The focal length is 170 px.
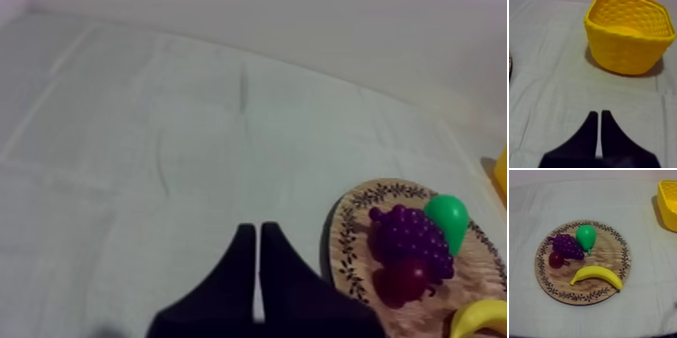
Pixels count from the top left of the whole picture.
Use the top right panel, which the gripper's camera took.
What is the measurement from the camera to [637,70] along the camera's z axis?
13.46 inches

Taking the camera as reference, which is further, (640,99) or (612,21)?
(612,21)

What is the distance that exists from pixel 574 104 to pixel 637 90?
0.126 m

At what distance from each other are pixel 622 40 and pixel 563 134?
0.600 feet

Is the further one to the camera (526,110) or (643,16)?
(643,16)

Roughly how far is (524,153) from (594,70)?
0.701 feet

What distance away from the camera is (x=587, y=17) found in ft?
0.988

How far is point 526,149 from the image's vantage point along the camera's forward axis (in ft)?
0.802

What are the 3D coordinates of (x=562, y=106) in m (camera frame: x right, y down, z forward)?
(-0.053, 0.039, 0.303)

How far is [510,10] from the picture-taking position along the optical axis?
544 mm

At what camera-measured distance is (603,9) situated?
16.80 inches

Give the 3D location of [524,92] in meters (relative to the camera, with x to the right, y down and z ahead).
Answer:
(-0.133, 0.016, 0.317)

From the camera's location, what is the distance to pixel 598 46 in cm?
31.8

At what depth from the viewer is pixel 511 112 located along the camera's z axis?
28.6 centimetres

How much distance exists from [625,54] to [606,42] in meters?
0.043

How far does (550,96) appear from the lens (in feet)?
1.033

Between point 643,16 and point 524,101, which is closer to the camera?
point 524,101
